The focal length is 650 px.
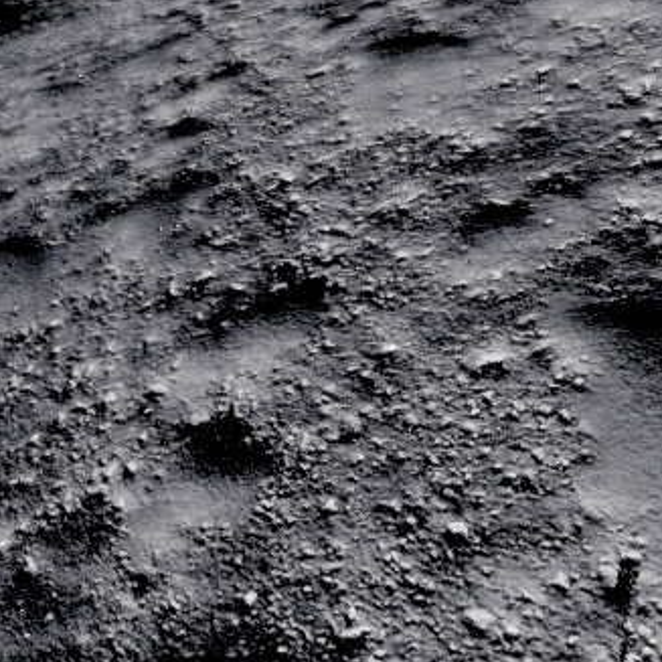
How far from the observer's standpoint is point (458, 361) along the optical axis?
10.5 feet

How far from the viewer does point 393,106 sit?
512cm

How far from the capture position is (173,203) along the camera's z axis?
5.60 meters

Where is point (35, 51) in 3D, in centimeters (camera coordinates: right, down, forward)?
(-503, -482, 1150)

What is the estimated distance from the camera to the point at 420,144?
15.1 ft

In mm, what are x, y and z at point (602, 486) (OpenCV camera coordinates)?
(1078, 614, 2490)

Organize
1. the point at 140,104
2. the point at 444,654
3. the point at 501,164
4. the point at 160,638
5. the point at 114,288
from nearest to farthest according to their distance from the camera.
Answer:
the point at 444,654, the point at 160,638, the point at 501,164, the point at 114,288, the point at 140,104

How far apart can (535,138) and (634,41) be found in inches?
45.4

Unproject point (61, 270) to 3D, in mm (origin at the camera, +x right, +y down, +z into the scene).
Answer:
(-2228, -518, 5647)

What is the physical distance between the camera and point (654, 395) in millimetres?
2627

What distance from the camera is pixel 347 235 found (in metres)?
4.26

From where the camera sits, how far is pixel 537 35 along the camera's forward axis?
494 centimetres

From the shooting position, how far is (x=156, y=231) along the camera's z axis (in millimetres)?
5322

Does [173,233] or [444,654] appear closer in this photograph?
[444,654]

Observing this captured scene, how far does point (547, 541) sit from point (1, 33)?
15392 mm

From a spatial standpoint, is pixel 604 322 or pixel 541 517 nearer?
pixel 541 517

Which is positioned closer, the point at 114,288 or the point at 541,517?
the point at 541,517

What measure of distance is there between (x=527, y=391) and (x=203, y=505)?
5.55 ft

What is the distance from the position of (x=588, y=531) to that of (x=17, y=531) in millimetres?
3069

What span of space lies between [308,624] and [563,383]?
1494 millimetres

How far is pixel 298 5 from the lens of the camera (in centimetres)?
771

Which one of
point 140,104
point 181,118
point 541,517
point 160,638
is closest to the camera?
point 541,517

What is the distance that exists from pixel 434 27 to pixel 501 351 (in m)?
3.94
